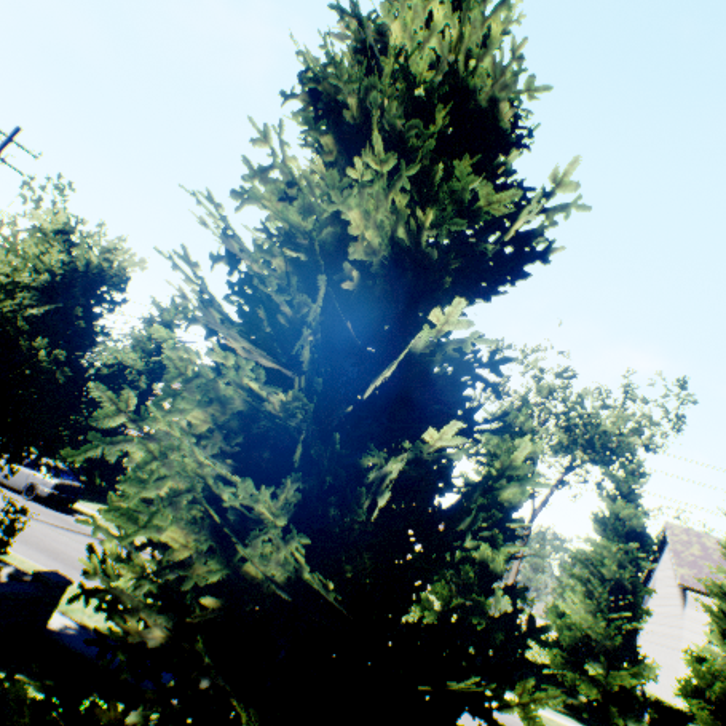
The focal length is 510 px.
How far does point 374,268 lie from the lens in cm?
471

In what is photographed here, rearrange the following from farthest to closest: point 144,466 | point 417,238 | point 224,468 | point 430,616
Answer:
point 430,616, point 224,468, point 144,466, point 417,238

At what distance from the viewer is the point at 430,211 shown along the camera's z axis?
158 inches

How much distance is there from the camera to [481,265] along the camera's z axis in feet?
18.1

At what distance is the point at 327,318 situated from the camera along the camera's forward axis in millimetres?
5127

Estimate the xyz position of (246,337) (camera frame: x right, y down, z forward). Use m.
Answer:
(-1.09, -0.26, 4.97)

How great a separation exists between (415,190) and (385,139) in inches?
39.5

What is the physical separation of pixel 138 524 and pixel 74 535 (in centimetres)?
1811

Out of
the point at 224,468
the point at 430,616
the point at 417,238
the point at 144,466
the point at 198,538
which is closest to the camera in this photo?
the point at 198,538

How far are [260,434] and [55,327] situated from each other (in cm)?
511

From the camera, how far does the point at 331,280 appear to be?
5.07 metres

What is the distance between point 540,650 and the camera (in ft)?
97.9

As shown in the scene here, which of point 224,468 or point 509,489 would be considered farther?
point 224,468

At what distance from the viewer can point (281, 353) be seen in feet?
16.2

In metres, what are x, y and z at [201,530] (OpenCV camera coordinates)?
(-1.17, 1.22, 3.96)

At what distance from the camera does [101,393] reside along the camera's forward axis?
505cm

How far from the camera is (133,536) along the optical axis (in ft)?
12.6

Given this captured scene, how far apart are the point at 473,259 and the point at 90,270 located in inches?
246

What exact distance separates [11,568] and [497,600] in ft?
57.9

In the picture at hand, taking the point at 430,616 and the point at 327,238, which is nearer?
the point at 327,238

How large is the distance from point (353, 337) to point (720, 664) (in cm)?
2362

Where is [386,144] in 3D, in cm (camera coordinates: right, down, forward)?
(26, -222, 507)

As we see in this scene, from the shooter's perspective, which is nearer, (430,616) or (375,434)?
(375,434)
